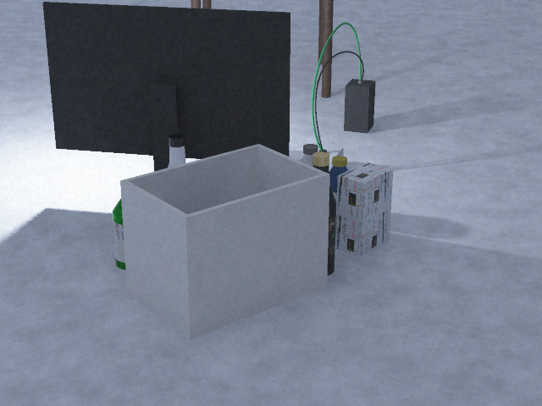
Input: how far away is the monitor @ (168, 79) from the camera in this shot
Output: 1.97 meters
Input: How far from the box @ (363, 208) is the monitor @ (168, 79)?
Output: 0.50 meters
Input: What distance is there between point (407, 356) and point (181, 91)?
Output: 0.77 meters
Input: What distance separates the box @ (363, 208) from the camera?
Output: 1.82 meters
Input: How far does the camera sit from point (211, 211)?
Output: 1.52 meters
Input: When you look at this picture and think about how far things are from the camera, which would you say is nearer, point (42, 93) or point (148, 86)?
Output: point (148, 86)
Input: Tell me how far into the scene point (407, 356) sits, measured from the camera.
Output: 1.53 meters
